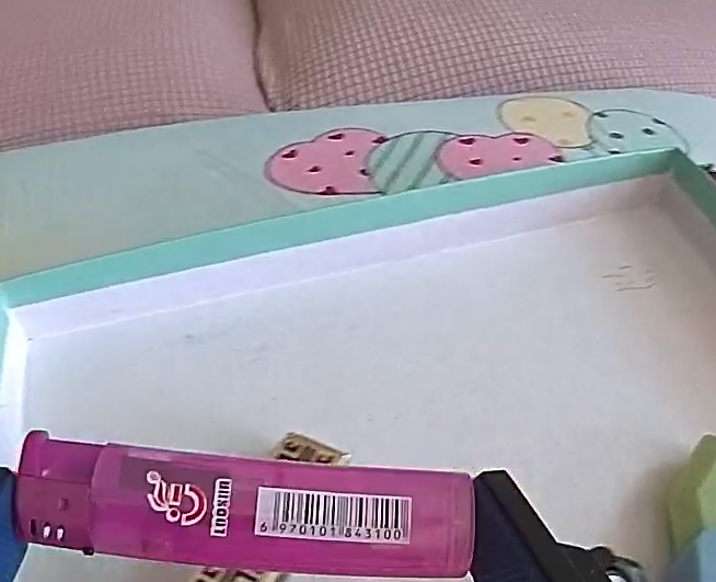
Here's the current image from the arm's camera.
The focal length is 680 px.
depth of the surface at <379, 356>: 232 mm.
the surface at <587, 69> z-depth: 437 mm.
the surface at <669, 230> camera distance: 276 mm.
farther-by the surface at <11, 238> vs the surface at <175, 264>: 47 mm.
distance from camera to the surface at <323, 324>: 243 mm.
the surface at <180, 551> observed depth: 101 mm.
